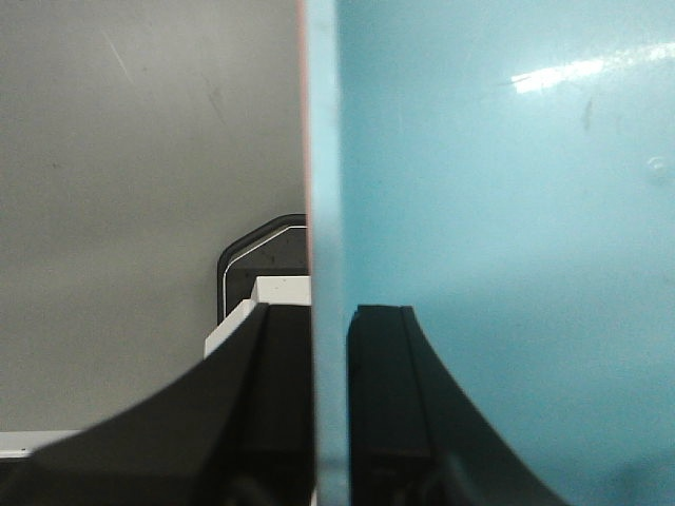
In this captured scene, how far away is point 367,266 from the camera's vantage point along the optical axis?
0.623 ft

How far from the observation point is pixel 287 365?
0.311ft

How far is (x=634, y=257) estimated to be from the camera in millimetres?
189

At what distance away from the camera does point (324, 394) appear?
0.09 meters

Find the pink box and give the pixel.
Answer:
(305, 127)

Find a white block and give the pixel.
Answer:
(269, 290)

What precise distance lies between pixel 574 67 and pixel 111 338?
3.363ft

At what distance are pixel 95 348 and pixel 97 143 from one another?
0.40m

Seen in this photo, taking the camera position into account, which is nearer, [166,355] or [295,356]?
[295,356]

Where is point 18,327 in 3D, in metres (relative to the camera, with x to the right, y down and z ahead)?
(-0.606, 0.193, 1.038)

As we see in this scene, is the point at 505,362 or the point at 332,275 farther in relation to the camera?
the point at 505,362

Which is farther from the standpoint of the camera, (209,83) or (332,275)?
(209,83)

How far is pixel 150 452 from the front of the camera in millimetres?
63

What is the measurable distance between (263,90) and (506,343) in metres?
0.92

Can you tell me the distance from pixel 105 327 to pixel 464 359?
3.179ft

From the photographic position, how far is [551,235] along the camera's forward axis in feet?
0.61

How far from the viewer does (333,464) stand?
0.09 metres

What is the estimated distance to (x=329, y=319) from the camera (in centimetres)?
9.4

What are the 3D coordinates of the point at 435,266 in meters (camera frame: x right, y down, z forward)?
(0.040, 0.013, 0.190)
